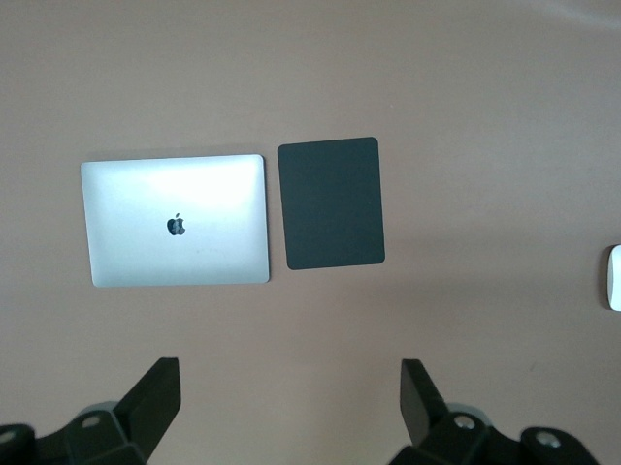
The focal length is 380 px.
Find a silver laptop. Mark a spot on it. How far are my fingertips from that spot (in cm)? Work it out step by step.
Where the fingertips would meet: pixel (289, 378), depth ≈ 16.4 cm
Silver laptop: pixel (173, 222), depth ≈ 62.4 cm
Forward = object depth - fingertip depth = 62.4 - 16.4 = 46.0 cm
Right of the fingertips ≈ -22.3 cm
Down from the fingertips ≈ -8.6 cm
Total distance = sqrt(forward^2 + right^2 + down^2) = sqrt(46.0^2 + (-22.3)^2 + (-8.6)^2) = 51.8 cm
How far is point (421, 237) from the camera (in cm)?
62.7
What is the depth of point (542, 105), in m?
0.60
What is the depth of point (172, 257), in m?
0.63
